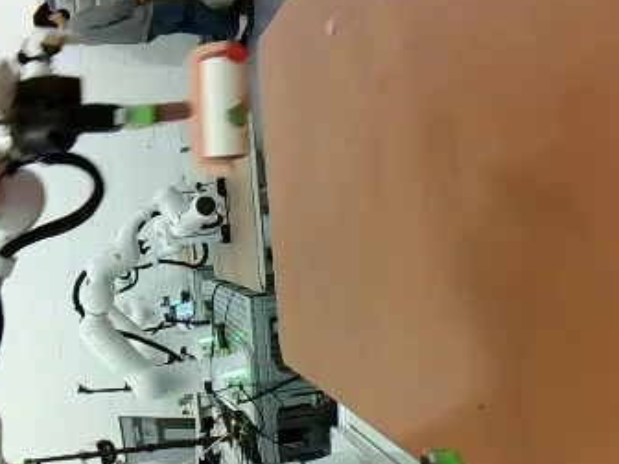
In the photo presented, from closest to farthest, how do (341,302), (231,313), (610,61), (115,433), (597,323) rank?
(610,61)
(597,323)
(341,302)
(231,313)
(115,433)

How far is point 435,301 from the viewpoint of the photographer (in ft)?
2.065

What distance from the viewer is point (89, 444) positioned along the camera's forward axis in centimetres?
414.1

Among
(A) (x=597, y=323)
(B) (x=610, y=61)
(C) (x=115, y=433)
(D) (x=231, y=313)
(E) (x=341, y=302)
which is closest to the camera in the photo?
(B) (x=610, y=61)

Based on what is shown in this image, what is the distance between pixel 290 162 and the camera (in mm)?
1152

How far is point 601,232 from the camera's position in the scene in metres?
0.386

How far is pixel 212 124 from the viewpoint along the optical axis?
2.256 feet

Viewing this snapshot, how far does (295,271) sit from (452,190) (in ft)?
2.077

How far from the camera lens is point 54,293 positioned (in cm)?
407.4

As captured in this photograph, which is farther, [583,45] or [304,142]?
[304,142]

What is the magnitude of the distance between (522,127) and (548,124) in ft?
0.110

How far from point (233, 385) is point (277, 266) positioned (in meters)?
1.061

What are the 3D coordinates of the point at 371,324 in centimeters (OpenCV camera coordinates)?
(7.7, 11.3, 81.2)

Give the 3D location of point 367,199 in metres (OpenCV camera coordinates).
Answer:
(0.070, -0.039, 0.799)

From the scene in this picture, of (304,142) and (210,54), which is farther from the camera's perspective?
(304,142)

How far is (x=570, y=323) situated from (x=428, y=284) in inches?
8.94

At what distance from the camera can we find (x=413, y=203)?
66.2 centimetres

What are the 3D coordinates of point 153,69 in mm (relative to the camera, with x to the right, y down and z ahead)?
(-1002, -1091, 4238)

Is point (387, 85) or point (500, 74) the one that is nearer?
point (500, 74)

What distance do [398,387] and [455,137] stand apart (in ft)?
0.988

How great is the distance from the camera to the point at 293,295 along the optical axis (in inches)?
47.05

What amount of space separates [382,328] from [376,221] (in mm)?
125

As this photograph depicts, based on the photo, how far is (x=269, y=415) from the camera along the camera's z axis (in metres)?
2.070
